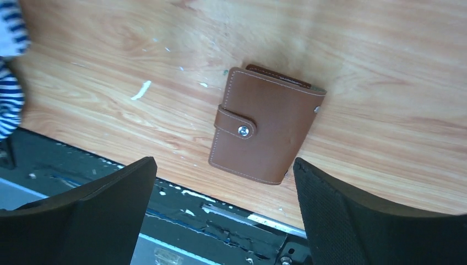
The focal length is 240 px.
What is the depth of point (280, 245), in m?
0.300
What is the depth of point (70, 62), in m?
0.255
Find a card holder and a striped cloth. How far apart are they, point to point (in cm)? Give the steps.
Card holder: at (268, 109), depth ~ 20.4 cm
Striped cloth: at (15, 41), depth ~ 22.2 cm
Offset in the image plane ~ 24.5 cm
Depth offset = 22.2 - 20.4 = 1.8 cm
Distance = sqrt(offset in the image plane**2 + depth offset**2) = sqrt(24.5**2 + 1.8**2) = 24.6 cm
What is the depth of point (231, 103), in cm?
20.8
